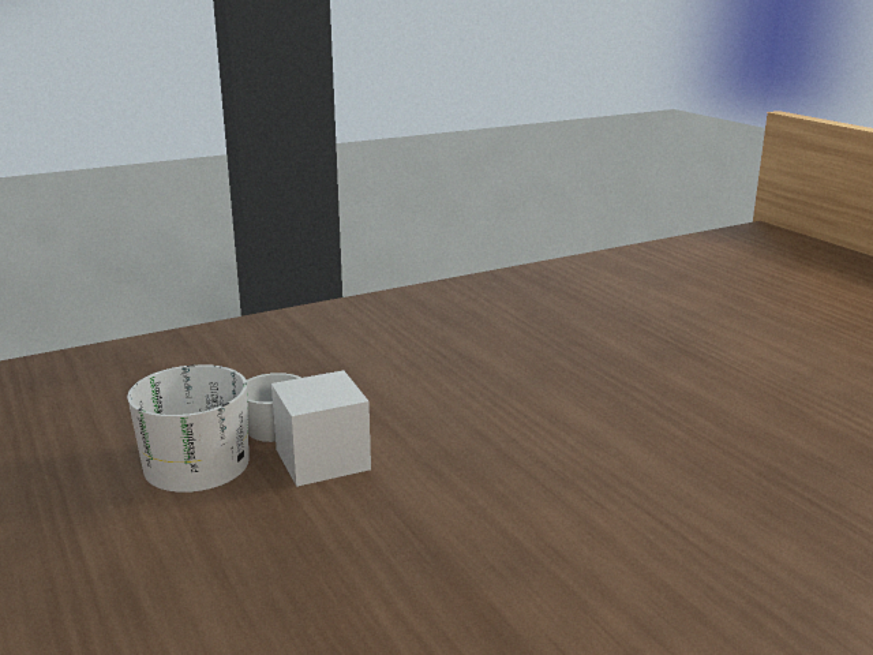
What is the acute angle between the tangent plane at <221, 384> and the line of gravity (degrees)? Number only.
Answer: 3
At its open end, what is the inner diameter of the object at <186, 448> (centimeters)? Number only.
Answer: 7
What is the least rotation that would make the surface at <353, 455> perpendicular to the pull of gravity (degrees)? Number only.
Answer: 90
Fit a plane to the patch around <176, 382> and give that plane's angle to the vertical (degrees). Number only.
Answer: 3
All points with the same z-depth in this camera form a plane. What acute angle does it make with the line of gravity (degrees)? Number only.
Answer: 23
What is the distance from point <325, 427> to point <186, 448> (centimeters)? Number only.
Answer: 9
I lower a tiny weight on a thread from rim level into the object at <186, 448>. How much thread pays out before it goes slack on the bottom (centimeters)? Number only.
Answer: 5
